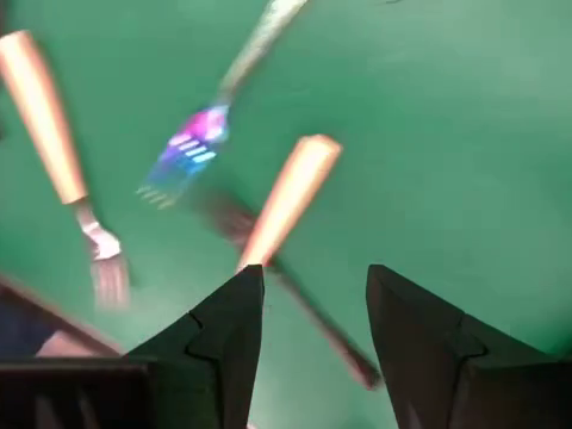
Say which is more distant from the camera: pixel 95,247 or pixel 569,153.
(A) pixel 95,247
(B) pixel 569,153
(A)
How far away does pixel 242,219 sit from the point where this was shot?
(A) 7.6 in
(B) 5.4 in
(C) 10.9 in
(C)
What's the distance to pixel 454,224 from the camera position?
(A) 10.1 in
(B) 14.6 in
(A)
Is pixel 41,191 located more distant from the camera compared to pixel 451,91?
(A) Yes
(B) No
(A)
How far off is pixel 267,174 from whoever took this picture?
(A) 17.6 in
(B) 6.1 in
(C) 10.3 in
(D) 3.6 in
(C)
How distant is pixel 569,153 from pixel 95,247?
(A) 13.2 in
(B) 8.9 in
(A)
